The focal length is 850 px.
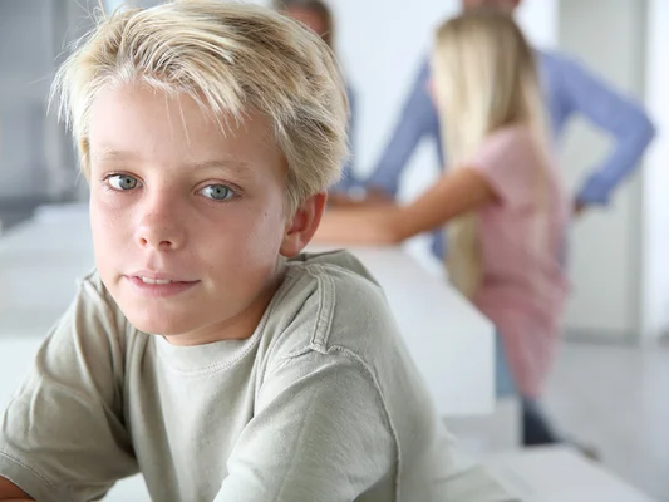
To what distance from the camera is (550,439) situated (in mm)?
1538

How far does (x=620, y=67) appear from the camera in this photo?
3.36m

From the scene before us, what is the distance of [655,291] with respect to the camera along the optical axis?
11.0 ft

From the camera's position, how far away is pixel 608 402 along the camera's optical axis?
8.51 feet

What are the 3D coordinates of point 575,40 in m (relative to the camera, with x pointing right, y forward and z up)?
(0.98, 3.44, 0.85)

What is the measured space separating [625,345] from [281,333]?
303 centimetres

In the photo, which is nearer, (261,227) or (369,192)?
(261,227)

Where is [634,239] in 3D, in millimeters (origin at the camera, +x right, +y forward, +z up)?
(1207, 3399, 48)

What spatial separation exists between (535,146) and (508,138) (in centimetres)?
6

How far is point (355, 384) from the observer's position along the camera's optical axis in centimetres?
49

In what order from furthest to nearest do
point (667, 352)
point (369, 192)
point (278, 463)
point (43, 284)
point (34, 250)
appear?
point (667, 352) → point (369, 192) → point (34, 250) → point (43, 284) → point (278, 463)

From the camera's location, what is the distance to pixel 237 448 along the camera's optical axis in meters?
0.49

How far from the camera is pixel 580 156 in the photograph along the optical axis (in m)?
3.43

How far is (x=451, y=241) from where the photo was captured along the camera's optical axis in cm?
158

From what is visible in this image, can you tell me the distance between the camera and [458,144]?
1543mm

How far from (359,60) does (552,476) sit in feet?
7.83

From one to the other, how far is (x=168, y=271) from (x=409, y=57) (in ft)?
8.74

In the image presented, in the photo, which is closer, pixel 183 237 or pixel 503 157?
pixel 183 237

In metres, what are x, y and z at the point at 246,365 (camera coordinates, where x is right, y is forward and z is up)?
(-0.06, 0.55, -0.07)

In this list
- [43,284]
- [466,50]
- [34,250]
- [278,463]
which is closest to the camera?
[278,463]

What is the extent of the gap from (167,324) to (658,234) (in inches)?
124

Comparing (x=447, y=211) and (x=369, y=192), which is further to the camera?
(x=369, y=192)

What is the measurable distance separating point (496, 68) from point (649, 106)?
2.11m
